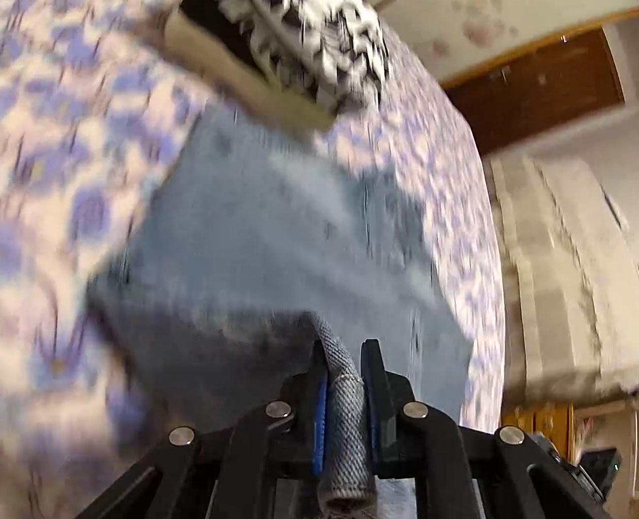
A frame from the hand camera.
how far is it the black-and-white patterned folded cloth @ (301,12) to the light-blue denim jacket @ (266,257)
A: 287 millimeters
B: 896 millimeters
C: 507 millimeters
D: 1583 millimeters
A
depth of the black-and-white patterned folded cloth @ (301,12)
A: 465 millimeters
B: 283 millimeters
B
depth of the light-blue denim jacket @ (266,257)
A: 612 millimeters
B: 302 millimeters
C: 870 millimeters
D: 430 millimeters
B
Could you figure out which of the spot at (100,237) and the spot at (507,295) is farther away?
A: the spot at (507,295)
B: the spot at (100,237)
A
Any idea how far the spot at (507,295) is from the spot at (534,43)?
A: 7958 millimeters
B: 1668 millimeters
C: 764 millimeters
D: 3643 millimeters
B
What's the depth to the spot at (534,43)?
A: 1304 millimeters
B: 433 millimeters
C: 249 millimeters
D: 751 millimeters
A
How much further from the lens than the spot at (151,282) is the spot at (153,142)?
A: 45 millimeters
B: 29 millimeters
A
